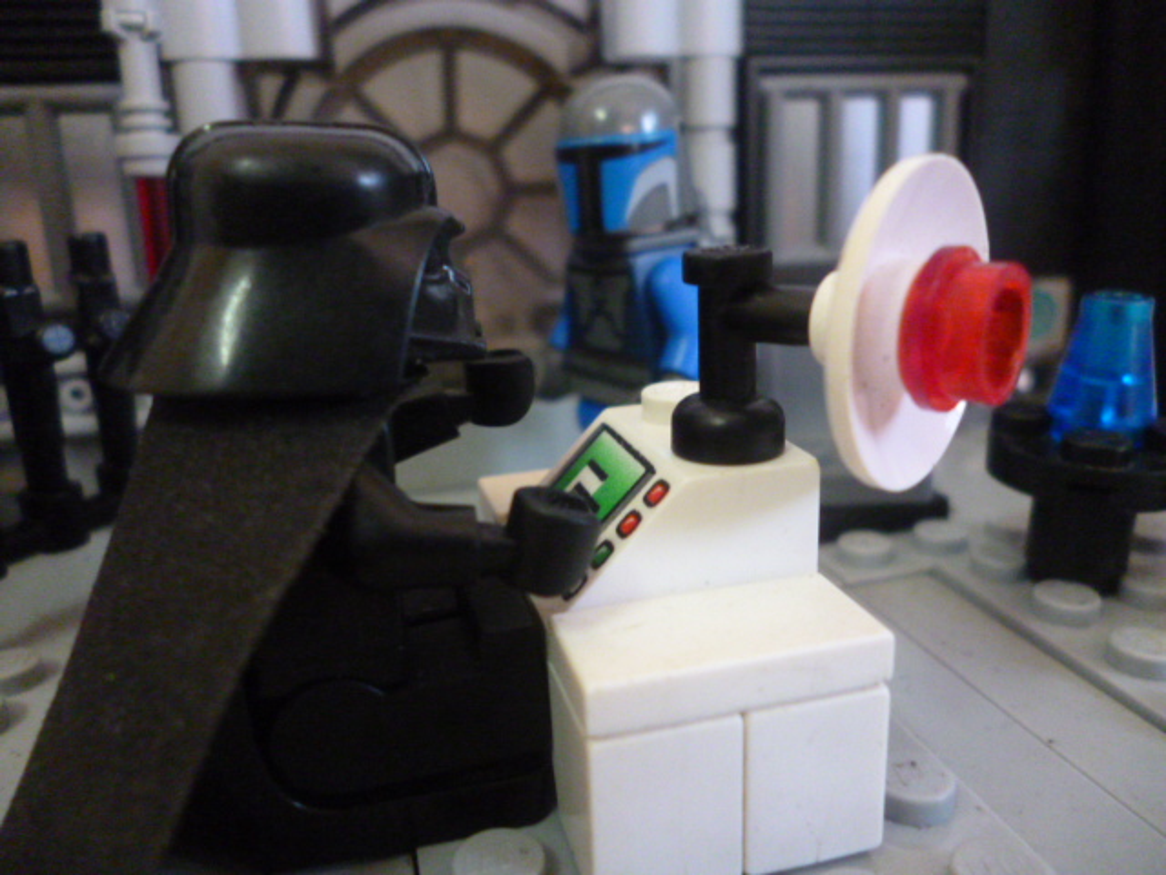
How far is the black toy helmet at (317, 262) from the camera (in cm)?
5.1
